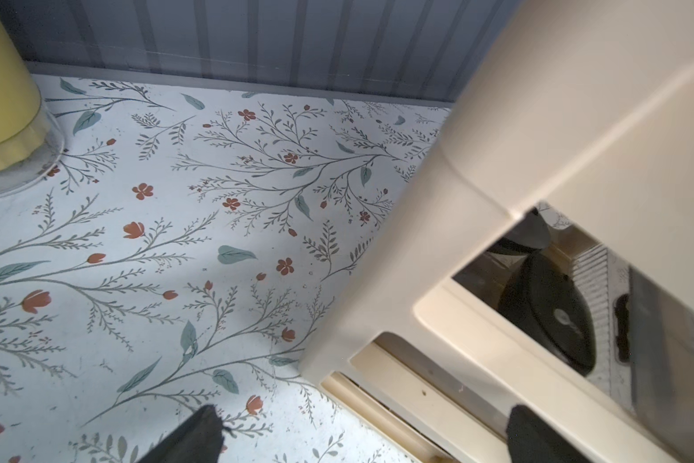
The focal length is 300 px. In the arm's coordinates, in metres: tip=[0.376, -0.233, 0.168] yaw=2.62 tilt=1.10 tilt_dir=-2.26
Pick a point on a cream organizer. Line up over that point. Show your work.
Cream organizer: at (619, 114)
Where the gripper would land: (294, 447)
Gap right in the picture ≈ 0.015 m
Gap up in the picture ≈ 0.033 m
Picture right, in the arm's axes = (cos(yaw), sin(yaw)) = (cos(2.62), sin(2.62)) = (-0.867, 0.498)
Picture up, in the arm's axes = (-sin(yaw), cos(yaw)) = (-0.498, -0.867)
Move = gap right · picture right + gap up · picture up = 0.015 · (-0.867, 0.498) + 0.033 · (-0.498, -0.867) = (-0.029, -0.021) m
Goal = tip + move = (0.376, -0.233) + (-0.029, -0.021) = (0.347, -0.254) m
Distance to move = √((-0.029)² + (-0.021)²) = 0.036 m
Already lined up (within 0.02 m)? 0.036 ≥ 0.02, so no
